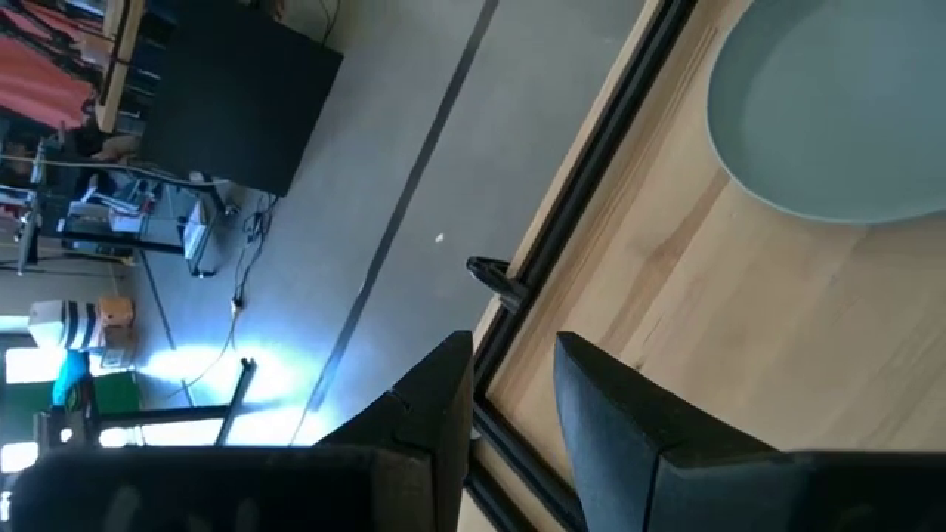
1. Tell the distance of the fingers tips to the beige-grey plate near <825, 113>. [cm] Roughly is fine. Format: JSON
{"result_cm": 32}
